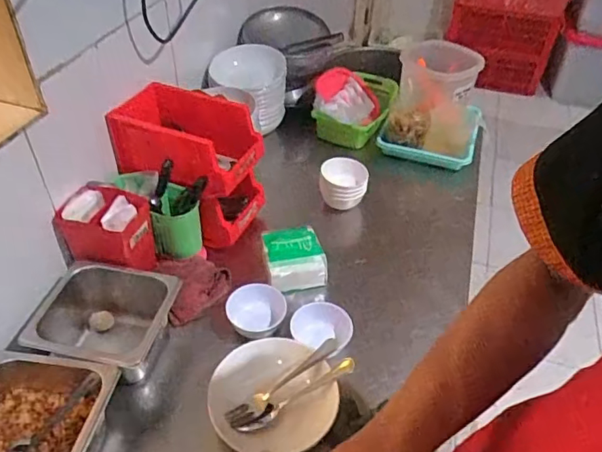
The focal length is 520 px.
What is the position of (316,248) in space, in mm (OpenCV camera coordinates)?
(26, 39, 896)

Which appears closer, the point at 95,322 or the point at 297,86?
the point at 95,322

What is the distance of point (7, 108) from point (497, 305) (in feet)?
2.307

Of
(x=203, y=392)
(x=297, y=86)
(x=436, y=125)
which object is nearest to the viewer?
(x=203, y=392)

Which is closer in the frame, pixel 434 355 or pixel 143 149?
pixel 434 355

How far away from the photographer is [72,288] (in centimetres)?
80.0

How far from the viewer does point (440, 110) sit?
3.844ft

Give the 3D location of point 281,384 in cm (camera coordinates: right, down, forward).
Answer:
(-2.7, 22.3, 73.4)

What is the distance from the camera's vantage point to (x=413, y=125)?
3.816 feet

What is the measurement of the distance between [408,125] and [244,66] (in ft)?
1.284

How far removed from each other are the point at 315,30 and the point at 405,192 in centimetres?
63.5

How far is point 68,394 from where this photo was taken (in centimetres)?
70.5

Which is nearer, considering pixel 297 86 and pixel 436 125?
pixel 436 125

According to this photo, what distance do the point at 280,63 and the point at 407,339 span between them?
2.237 ft

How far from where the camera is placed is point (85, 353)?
680mm

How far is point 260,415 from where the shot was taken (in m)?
0.710

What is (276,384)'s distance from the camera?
73.4 centimetres

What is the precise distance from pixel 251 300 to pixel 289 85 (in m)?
0.649

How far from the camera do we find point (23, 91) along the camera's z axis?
719 mm

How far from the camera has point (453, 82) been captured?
1.177 m

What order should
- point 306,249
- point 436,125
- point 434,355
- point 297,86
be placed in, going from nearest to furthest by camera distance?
1. point 434,355
2. point 306,249
3. point 436,125
4. point 297,86

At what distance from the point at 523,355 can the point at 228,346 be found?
0.529 meters

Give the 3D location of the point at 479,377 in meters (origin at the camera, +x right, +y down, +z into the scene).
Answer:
(0.136, 0.115, 0.395)
